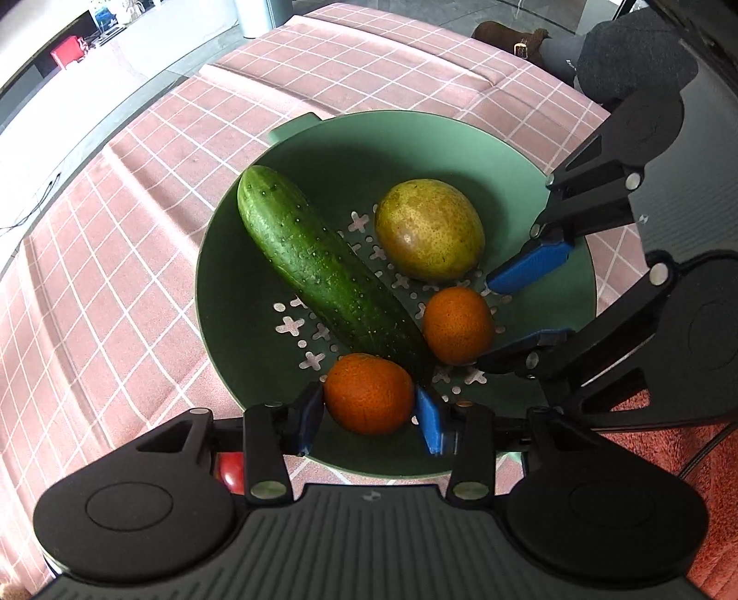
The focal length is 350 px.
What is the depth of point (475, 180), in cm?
20.3
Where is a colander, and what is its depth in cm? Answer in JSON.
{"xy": [397, 139], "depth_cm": 19.6}
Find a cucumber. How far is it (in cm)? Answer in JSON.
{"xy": [323, 263], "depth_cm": 16.3}
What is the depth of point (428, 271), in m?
0.196
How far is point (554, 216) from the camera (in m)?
0.135
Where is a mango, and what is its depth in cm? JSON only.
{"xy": [429, 231], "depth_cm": 18.0}
